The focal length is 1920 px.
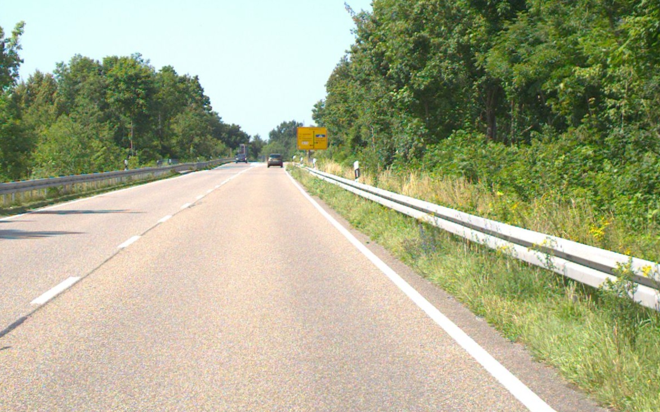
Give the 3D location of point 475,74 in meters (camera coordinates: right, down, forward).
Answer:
(5.23, -4.70, 68.94)

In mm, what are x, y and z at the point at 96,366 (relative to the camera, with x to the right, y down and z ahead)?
(-1638, 1121, 13460)

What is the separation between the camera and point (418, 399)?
11.8 metres

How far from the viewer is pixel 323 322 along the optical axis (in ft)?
55.9

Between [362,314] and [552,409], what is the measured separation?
6.57 meters

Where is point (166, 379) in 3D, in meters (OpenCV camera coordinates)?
(-1.08, 1.14, 12.68)

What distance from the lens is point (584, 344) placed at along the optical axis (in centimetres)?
1316

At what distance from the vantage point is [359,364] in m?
13.7

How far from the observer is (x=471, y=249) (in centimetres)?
2330

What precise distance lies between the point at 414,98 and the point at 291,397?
202 feet

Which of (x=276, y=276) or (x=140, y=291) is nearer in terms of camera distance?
(x=140, y=291)

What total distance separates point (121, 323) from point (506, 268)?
3.99m

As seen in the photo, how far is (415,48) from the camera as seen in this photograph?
71.0 m

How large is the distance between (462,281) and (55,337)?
263 inches

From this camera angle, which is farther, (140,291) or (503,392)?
(140,291)

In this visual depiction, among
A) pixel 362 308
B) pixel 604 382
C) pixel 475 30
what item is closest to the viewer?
pixel 604 382

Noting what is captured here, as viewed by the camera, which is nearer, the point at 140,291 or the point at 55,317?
the point at 55,317

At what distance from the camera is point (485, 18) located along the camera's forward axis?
205 ft

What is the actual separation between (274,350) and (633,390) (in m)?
4.16

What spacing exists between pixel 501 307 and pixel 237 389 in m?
5.50

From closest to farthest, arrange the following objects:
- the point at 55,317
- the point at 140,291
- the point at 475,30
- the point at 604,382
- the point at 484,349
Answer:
1. the point at 604,382
2. the point at 484,349
3. the point at 55,317
4. the point at 140,291
5. the point at 475,30

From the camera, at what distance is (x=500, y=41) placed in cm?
5441

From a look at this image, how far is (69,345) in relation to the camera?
1491cm
